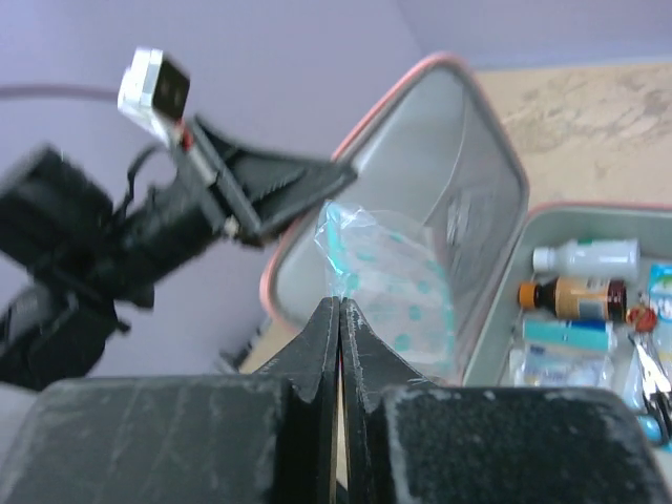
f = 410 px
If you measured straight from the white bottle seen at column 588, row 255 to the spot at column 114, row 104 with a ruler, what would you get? 24.4 inches
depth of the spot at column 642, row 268 16.8 inches
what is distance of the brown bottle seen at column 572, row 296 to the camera 16.6 inches
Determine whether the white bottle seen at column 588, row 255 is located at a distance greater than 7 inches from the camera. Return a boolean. true
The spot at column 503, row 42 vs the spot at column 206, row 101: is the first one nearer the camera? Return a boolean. false
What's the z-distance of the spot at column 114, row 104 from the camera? 21.9 inches
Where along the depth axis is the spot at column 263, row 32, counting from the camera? 25.6 inches
